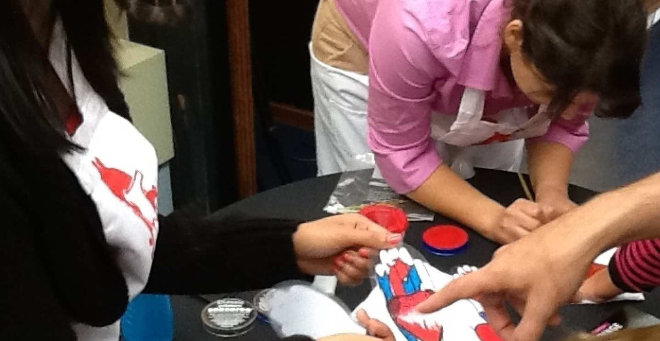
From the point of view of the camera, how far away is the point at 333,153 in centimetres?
164

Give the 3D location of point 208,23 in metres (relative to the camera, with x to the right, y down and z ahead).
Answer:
(-0.26, -0.32, 1.89)

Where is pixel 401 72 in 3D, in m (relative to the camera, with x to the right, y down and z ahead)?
(0.10, -0.14, 1.21)

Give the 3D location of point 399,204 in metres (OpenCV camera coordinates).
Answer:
(0.10, 0.05, 1.28)

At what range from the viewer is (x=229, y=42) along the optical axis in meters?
1.92

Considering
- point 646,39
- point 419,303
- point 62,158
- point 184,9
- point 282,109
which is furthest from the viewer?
point 282,109

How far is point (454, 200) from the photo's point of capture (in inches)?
48.3

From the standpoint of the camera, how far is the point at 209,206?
2.15 meters

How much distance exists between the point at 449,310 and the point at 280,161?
1361 millimetres

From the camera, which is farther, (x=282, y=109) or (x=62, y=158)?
(x=282, y=109)

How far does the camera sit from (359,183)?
1325mm

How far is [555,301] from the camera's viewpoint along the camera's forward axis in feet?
2.58

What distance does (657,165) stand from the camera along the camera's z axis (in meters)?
2.55

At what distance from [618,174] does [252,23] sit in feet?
3.76

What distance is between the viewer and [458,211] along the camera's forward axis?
1216mm

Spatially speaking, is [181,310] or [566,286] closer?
[566,286]

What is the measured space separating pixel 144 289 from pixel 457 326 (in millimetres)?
368

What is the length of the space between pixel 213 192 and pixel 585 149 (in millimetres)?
1204

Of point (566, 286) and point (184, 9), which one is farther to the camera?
point (184, 9)

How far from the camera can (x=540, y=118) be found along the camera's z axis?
1.28 m

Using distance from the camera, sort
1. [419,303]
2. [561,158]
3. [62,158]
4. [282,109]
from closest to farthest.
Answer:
[62,158]
[419,303]
[561,158]
[282,109]

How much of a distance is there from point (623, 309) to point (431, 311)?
33 centimetres

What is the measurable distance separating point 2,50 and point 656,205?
0.58 m
